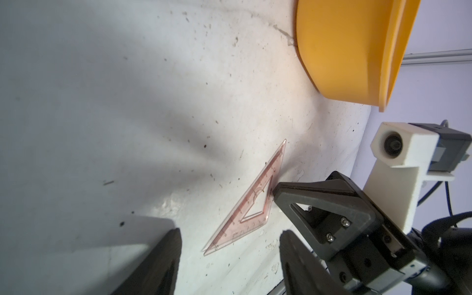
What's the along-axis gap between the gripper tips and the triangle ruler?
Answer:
around 3.2 cm
